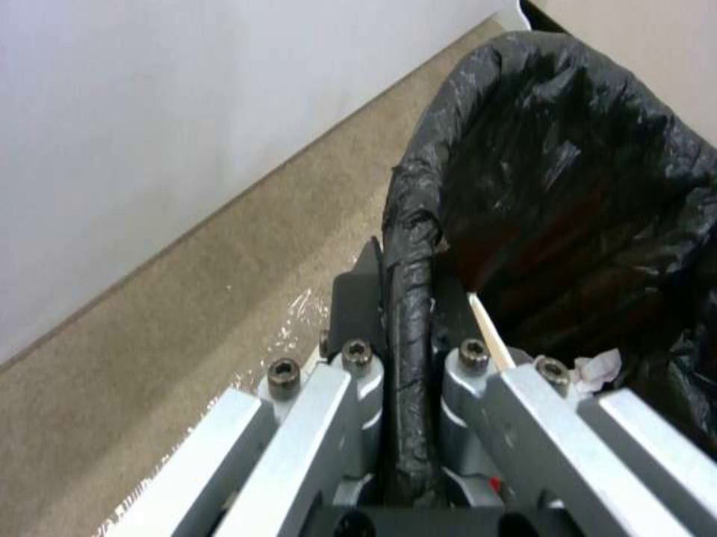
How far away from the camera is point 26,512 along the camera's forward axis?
389mm

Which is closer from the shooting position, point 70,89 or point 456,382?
point 456,382

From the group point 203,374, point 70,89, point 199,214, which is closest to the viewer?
point 70,89

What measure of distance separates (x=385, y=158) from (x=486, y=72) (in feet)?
2.07

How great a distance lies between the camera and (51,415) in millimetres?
430

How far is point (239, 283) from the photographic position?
55.7cm

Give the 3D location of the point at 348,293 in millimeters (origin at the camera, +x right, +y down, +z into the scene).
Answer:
(-4, 6, 117)

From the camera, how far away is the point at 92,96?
34.4 centimetres

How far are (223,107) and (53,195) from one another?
204 mm

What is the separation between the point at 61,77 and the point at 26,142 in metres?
0.06

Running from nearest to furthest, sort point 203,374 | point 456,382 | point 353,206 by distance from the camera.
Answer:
point 456,382 < point 203,374 < point 353,206

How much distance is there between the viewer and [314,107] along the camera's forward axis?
2.150ft

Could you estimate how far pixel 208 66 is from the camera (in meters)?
0.43

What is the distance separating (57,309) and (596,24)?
4.729 ft

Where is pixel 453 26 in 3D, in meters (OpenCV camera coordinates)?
(0.249, -0.483, 0.971)

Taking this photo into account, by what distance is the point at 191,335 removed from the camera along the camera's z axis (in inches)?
19.97

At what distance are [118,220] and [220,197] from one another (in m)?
0.16

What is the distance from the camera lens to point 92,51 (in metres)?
0.33

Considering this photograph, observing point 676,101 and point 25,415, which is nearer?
point 25,415

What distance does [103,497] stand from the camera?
0.41m

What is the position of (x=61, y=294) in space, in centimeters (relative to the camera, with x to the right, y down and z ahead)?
(-36.6, 2.4, 44.3)

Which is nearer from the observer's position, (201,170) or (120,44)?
(120,44)

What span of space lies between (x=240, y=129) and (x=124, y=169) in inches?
6.54
